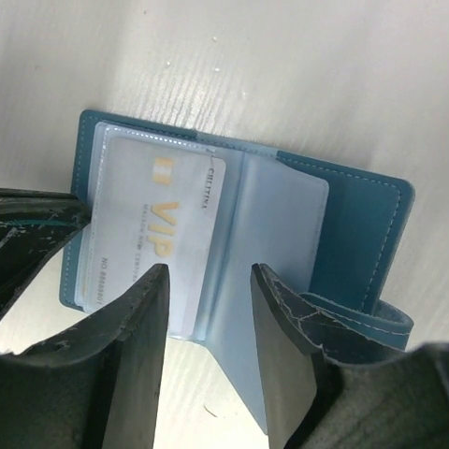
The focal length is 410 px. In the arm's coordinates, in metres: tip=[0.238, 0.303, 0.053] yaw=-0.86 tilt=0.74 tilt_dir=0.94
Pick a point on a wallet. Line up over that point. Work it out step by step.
Wallet: at (213, 205)
Where the gripper would land: (224, 251)
Offset right in the image ≈ -0.004 m
Offset up in the image ≈ 0.021 m
Image right, in the arm's axes = (cos(yaw), sin(yaw)) = (cos(-0.86), sin(-0.86)) = (0.652, -0.758)
Image up, in the arm's axes = (-sin(yaw), cos(yaw)) = (0.758, 0.652)
Move = offset right · image right + offset up · image up = -0.004 · (0.652, -0.758) + 0.021 · (0.758, 0.652) = (0.013, 0.017) m
New position = tip + move = (0.238, 0.303) + (0.013, 0.017) = (0.251, 0.320) m
Length of the move = √(0.013² + 0.017²) = 0.021 m
Lined up before the move (within 0.02 m)? 0.021 ≥ 0.02, so no
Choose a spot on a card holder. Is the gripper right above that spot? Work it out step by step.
Card holder: at (324, 236)
Where the gripper would land: (224, 251)
Offset right in the image ≈ 0.043 m
Offset up in the image ≈ 0.007 m
Image right, in the arm's axes = (cos(yaw), sin(yaw)) = (cos(-0.86), sin(-0.86)) = (0.652, -0.758)
Image up, in the arm's axes = (-sin(yaw), cos(yaw)) = (0.758, 0.652)
Move = offset right · image right + offset up · image up = 0.043 · (0.652, -0.758) + 0.007 · (0.758, 0.652) = (0.033, -0.028) m
New position = tip + move = (0.238, 0.303) + (0.033, -0.028) = (0.271, 0.275) m
Length of the move = √(0.033² + (-0.028)²) = 0.043 m
Lined up (within 0.02 m)? 0.043 ≥ 0.02, so no
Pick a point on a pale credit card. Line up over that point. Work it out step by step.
Pale credit card: at (161, 181)
Where the gripper would land: (224, 251)
Offset right in the image ≈ -0.028 m
Offset up in the image ≈ 0.031 m
Image right, in the arm's axes = (cos(yaw), sin(yaw)) = (cos(-0.86), sin(-0.86)) = (0.652, -0.758)
Image up, in the arm's axes = (-sin(yaw), cos(yaw)) = (0.758, 0.652)
Move = offset right · image right + offset up · image up = -0.028 · (0.652, -0.758) + 0.031 · (0.758, 0.652) = (0.005, 0.041) m
New position = tip + move = (0.238, 0.303) + (0.005, 0.041) = (0.243, 0.344) m
Length of the move = √(0.005² + 0.041²) = 0.041 m
Lined up before the move (within 0.02 m)? 0.041 ≥ 0.02, so no
